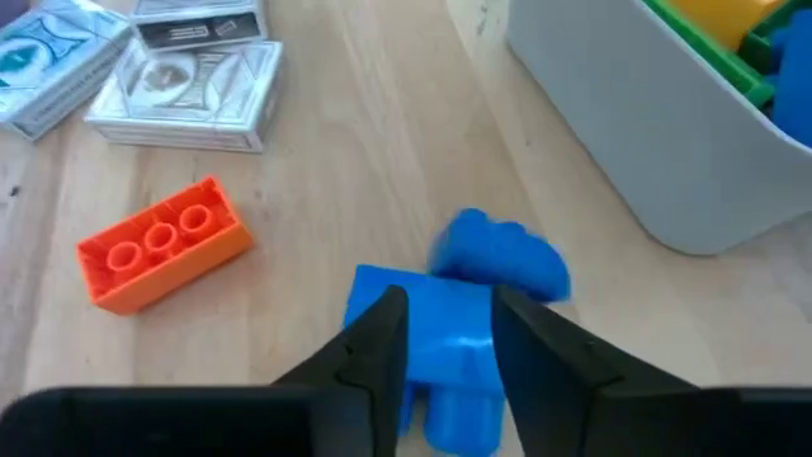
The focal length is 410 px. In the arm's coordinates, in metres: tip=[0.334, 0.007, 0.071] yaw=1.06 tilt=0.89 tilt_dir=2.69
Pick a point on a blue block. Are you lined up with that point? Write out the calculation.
Blue block: at (438, 316)
Going straight down, the gripper lands at: (446, 340)
Offset right in the picture ≈ -0.002 m
Offset up in the picture ≈ 0.008 m
Picture right, in the arm's axes = (cos(yaw), sin(yaw)) = (cos(1.06), sin(1.06)) = (0.489, 0.872)
Picture up, in the arm's axes = (-sin(yaw), cos(yaw)) = (-0.872, 0.489)
Move = offset right × picture right + offset up × picture up = -0.002 × (0.489, 0.872) + 0.008 × (-0.872, 0.489) = (-0.008, 0.002) m
Target = tip + move = (0.334, 0.007) + (-0.008, 0.002) = (0.326, 0.009) m
Distance to move = √((-0.008)² + 0.002²) = 0.008 m
Lined up (within 0.02 m)? 0.008 < 0.02, so yes
